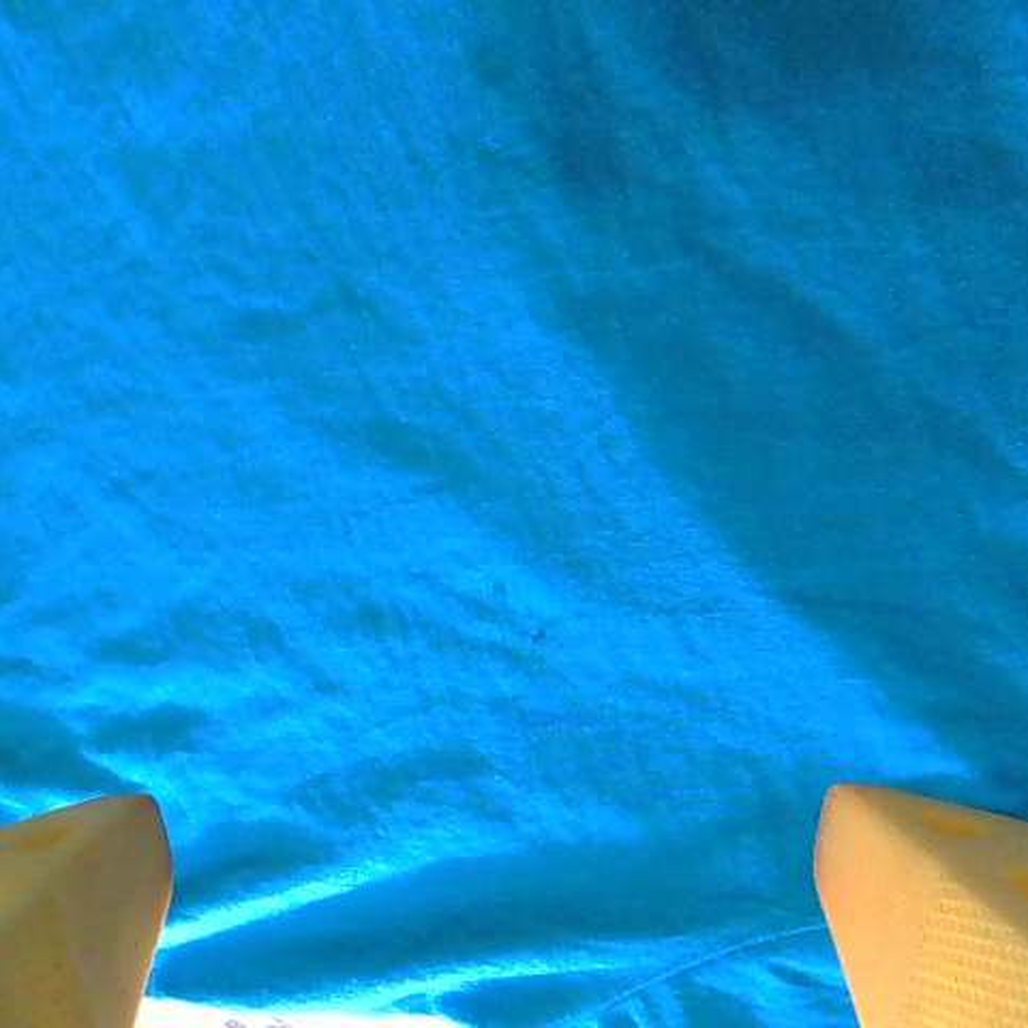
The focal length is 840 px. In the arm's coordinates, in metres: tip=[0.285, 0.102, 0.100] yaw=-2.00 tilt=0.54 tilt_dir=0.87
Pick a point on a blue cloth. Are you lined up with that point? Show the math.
Blue cloth: at (485, 448)
Where the gripper would land: (708, 577)
Offset right in the picture ≈ -0.050 m
Offset up in the picture ≈ 0.022 m
Picture right, in the arm's axes = (cos(yaw), sin(yaw)) = (cos(-2.00), sin(-2.00)) = (-0.416, -0.909)
Picture up, in the arm's axes = (-sin(yaw), cos(yaw)) = (0.909, -0.416)
Move = offset right · picture right + offset up · picture up = -0.050 · (-0.416, -0.909) + 0.022 · (0.909, -0.416) = (0.041, 0.036) m
New position = tip + move = (0.285, 0.102) + (0.041, 0.036) = (0.326, 0.138) m
Distance to move = √(0.041² + 0.036²) = 0.055 m
Lined up (within 0.02 m)? 0.055 ≥ 0.02, so no
